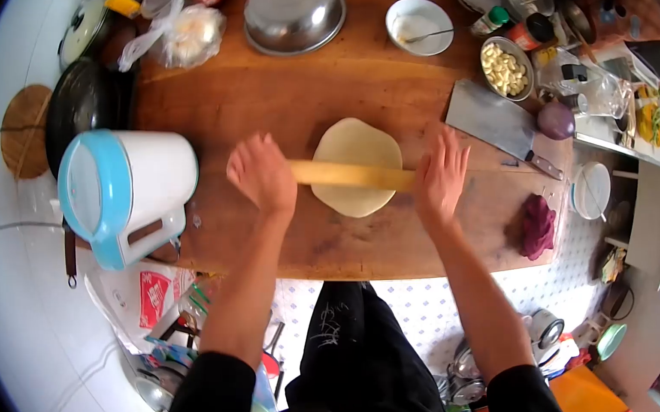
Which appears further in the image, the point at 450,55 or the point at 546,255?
the point at 546,255

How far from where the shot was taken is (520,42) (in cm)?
35.8

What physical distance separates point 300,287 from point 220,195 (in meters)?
0.897

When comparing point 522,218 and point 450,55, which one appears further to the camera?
point 522,218

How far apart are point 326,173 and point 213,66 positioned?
1.106 ft

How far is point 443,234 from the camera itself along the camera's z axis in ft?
1.180

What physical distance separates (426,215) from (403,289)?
3.314ft

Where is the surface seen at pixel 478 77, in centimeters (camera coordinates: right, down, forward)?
(30.2, -26.9, 43.6)

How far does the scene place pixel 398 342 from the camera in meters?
0.588

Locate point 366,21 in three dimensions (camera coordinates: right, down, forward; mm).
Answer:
(62, -365, 425)

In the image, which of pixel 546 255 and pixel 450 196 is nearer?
pixel 450 196

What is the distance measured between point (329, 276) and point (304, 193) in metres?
0.179

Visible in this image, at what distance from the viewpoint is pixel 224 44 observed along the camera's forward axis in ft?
1.459

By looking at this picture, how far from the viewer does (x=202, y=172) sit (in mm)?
504

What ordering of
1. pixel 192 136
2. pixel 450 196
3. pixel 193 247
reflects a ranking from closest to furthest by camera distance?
1. pixel 450 196
2. pixel 192 136
3. pixel 193 247

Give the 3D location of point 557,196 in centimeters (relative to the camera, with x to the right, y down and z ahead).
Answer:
(56.0, -1.9, 47.5)

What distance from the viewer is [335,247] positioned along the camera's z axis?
20.32 inches

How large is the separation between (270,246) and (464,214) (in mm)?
391

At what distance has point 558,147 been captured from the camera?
0.449m

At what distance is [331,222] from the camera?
0.506 metres

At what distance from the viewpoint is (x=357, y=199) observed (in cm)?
48.4

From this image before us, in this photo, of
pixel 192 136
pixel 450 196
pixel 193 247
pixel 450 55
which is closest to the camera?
pixel 450 196

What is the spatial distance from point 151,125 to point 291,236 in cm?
42.0
